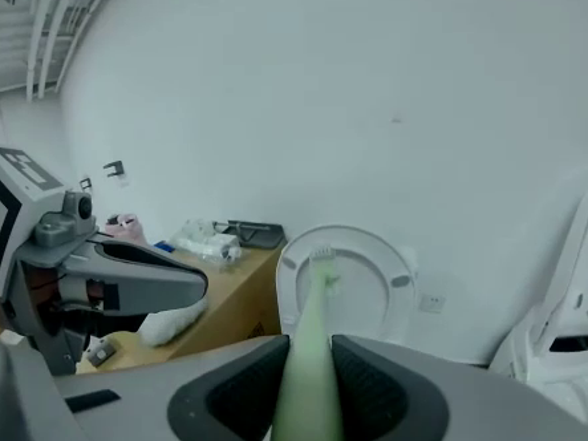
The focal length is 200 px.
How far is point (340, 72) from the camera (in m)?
0.47
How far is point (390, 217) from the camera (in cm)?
60.2
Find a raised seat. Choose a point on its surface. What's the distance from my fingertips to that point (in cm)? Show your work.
Where the fingertips would meet: pixel (296, 334), depth ≈ 10.7 cm
Raised seat: pixel (364, 286), depth ≈ 47.1 cm
Forward = object depth - fingertip depth = 47.1 - 10.7 = 36.4 cm
Right of the fingertips ≈ 14.3 cm
Down from the fingertips ≈ 5.9 cm
Straight-line distance = √(forward² + right² + down²) = √(36.4² + 14.3² + 5.9²) = 39.6 cm
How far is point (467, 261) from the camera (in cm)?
56.3
